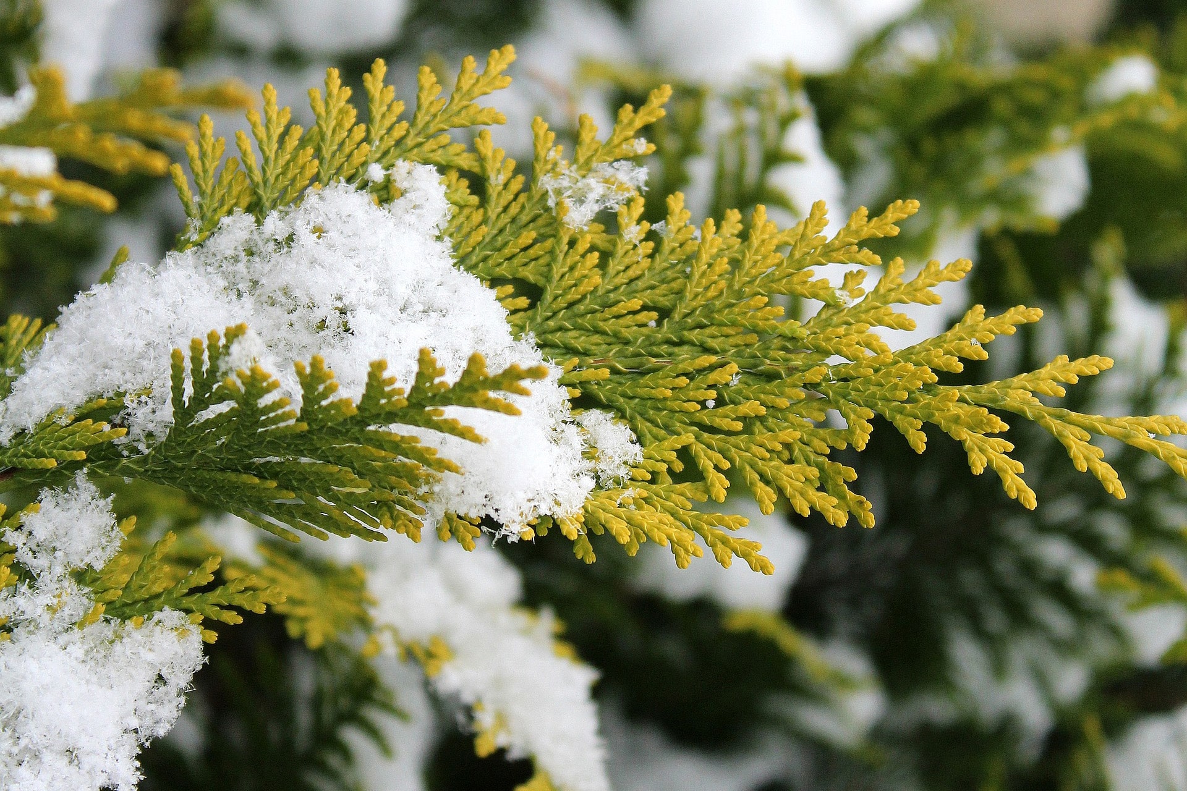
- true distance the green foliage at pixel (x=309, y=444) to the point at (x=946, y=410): 9.8 cm
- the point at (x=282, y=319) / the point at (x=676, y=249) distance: 6.6 cm
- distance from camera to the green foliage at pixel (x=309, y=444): 15.4 cm
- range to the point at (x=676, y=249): 17.7 cm
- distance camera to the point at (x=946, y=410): 16.2 cm
